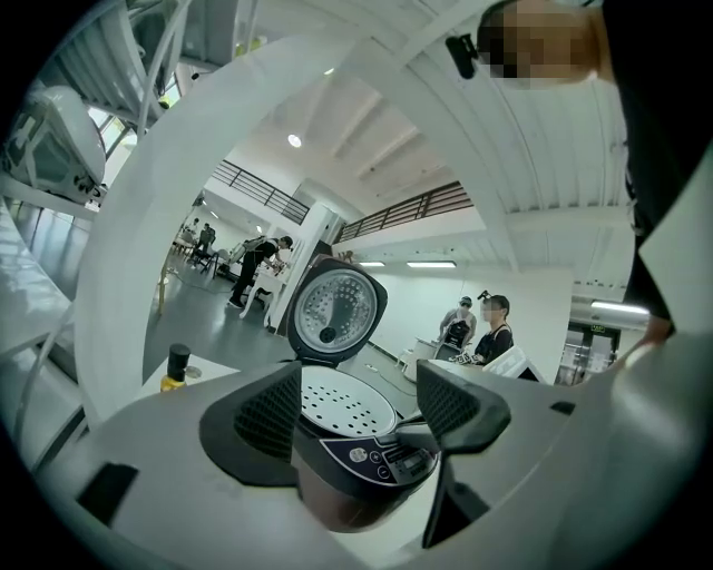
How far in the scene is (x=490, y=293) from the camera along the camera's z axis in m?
2.610

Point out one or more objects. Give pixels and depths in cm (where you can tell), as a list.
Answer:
- raised lid (334,312): 43.5 cm
- cooker (357,468)

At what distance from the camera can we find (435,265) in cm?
326.5

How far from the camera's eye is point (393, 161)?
542.3 centimetres

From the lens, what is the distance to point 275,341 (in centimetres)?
206.4

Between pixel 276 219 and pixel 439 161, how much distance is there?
6.012 m

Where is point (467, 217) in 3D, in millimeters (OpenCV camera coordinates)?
(1552, -954, 2128)

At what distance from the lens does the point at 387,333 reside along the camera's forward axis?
4.203m

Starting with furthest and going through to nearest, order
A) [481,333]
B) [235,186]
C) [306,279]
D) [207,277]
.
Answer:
[235,186]
[207,277]
[481,333]
[306,279]

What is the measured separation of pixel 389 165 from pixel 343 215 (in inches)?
115.70

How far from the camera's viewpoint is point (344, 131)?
191.33 inches

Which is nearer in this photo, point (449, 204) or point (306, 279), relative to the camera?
point (306, 279)

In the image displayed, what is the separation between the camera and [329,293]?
16.07 inches

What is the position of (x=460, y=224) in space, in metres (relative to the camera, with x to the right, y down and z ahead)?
(1.470, -0.865, 2.198)

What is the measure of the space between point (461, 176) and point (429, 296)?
278.0 centimetres

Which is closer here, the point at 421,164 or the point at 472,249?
the point at 472,249

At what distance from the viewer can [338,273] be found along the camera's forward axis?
0.398 meters

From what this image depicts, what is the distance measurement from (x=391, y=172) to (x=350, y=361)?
672.2 centimetres
